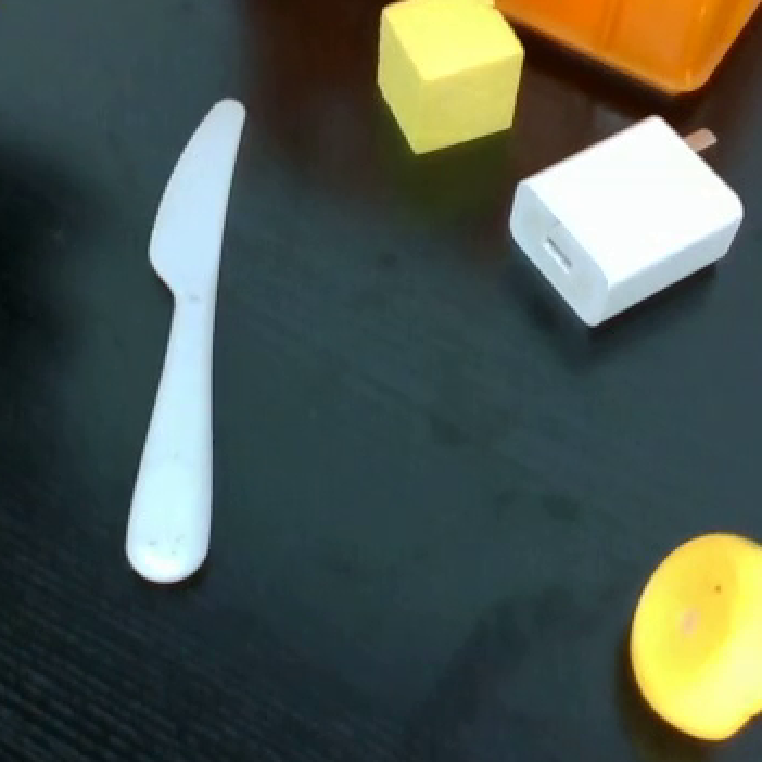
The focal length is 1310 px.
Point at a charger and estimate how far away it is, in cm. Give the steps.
Location: (630, 216)
Endpoints: (534, 265), (715, 175)
Span in the image = √((715 − 534)² + (265 − 175)²) = 202 px
Actual span ≈ 6.2 cm
Distance from the camera = focal length × actual span ÷ span in the image = 1310 × 6.2 ÷ 202 = 40.2 cm
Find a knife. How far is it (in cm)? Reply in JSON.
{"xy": [172, 493], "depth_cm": 38.0}
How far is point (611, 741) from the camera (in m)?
0.351
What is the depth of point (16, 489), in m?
0.381
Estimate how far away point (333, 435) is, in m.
0.394
